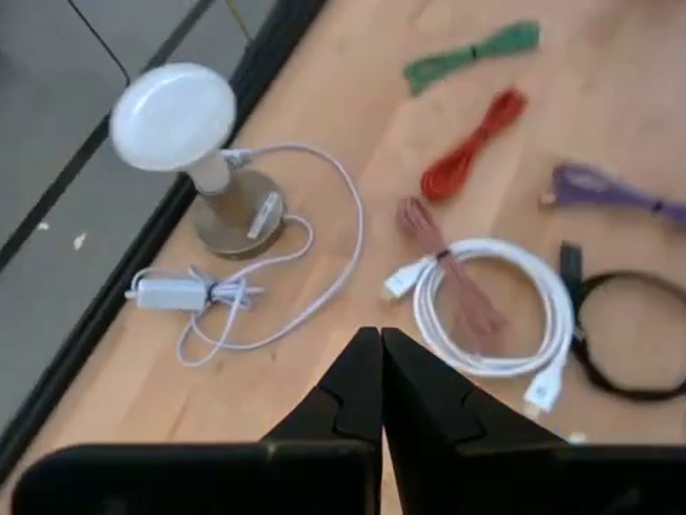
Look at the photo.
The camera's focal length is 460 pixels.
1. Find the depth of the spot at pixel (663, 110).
About 18.8 inches
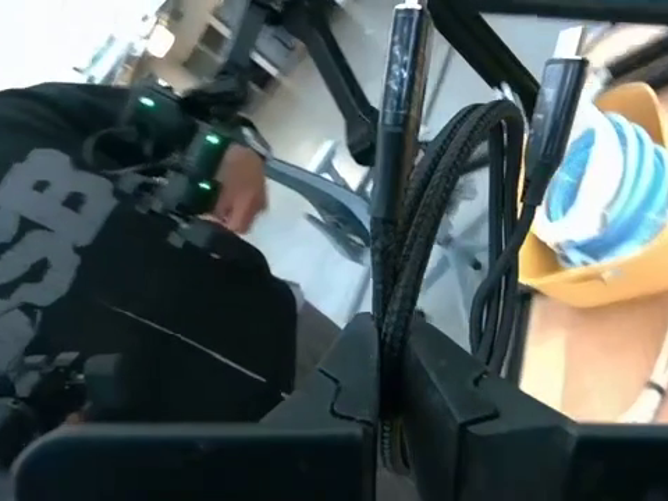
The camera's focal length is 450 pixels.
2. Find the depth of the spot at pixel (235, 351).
About 27.0 inches
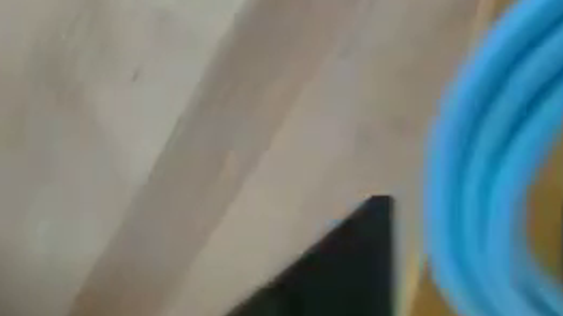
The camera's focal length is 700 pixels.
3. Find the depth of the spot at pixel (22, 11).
About 8.6 inches
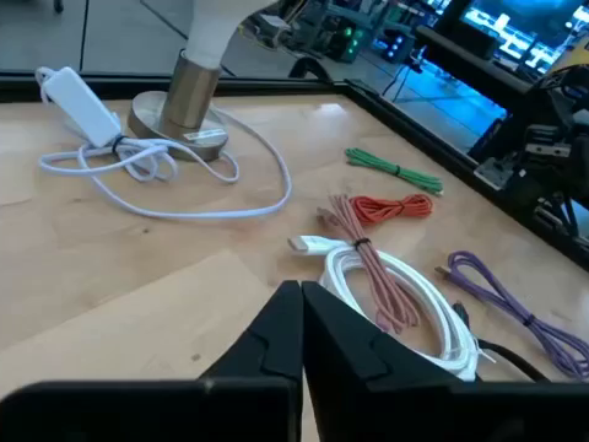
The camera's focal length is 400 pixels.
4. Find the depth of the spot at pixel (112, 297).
About 8.9 inches
